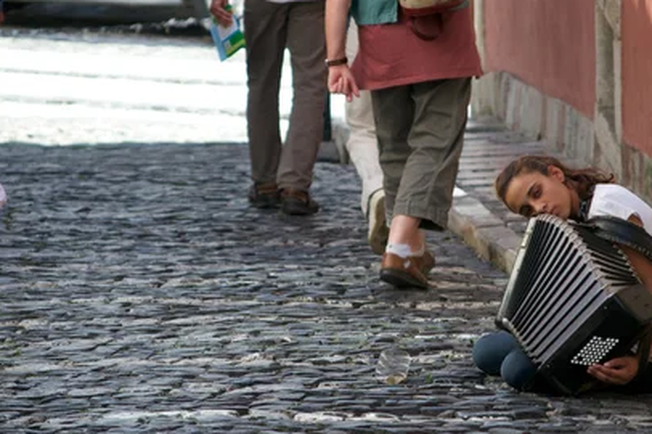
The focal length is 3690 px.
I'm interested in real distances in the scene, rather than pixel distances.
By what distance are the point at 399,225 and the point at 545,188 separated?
3.30 meters

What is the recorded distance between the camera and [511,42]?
2500 cm

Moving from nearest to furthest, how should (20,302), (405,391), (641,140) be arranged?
(405,391)
(20,302)
(641,140)

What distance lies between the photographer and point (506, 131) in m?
24.0

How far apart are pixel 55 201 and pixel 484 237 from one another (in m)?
3.84

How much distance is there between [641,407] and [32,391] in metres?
1.94

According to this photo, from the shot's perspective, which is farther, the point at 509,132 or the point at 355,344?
the point at 509,132

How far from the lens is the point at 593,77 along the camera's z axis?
20.5 m

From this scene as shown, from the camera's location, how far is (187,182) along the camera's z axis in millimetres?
20849

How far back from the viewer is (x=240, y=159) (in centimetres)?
2248

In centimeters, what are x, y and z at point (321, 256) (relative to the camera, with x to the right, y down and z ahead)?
(-2, 17, 1635)

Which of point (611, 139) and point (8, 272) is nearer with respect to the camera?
point (8, 272)

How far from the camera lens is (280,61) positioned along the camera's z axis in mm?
18608

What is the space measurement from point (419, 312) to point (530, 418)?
312 cm

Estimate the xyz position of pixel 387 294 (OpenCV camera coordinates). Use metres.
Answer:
(0.25, 0.31, 14.71)

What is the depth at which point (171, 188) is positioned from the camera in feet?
66.9

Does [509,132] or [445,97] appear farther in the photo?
[509,132]

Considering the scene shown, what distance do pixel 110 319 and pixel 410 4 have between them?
174 centimetres

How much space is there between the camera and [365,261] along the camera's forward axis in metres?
16.1

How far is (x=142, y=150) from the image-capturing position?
77.1 ft

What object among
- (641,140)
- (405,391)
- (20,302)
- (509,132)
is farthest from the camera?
(509,132)

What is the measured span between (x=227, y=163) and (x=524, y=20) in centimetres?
287

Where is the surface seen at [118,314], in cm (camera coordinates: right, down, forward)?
(-79, 37, 1407)
